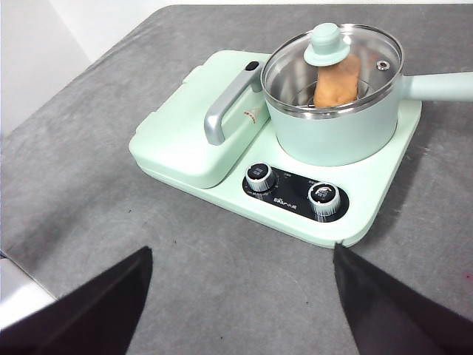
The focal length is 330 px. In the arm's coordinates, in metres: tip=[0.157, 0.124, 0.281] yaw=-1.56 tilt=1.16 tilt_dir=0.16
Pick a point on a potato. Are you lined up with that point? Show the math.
Potato: pixel (336, 82)
Going straight down, the gripper lands: below the image
Gap right in the image ≈ 0.071 m
Gap up in the image ≈ 0.271 m
Image right, in the arm's axes = (cos(yaw), sin(yaw)) = (cos(-1.56), sin(-1.56)) = (0.011, -1.000)
Image up, in the arm's axes = (-sin(yaw), cos(yaw)) = (1.000, 0.011)
Move = gap right × image right + gap up × image up = 0.071 × (0.011, -1.000) + 0.271 × (1.000, 0.011) = (0.272, -0.068) m
New position = tip + move = (0.157, 0.124) + (0.272, -0.068) = (0.429, 0.056) m
Length of the move = √(0.272² + (-0.068)²) = 0.280 m
Lined up (within 0.02 m)? 0.280 ≥ 0.02, so no
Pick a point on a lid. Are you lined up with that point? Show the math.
Lid: pixel (334, 62)
Going straight down, the gripper lands: below the image
Gap right in the image ≈ 0.071 m
Gap up in the image ≈ 0.271 m
Image right, in the arm's axes = (cos(yaw), sin(yaw)) = (cos(-1.56), sin(-1.56)) = (0.011, -1.000)
Image up, in the arm's axes = (-sin(yaw), cos(yaw)) = (1.000, 0.011)
Move = gap right × image right + gap up × image up = 0.071 × (0.011, -1.000) + 0.271 × (1.000, 0.011) = (0.272, -0.068) m
New position = tip + move = (0.157, 0.124) + (0.272, -0.068) = (0.429, 0.056) m
Length of the move = √(0.272² + (-0.068)²) = 0.280 m
Lined up (within 0.02 m)? 0.280 ≥ 0.02, so no
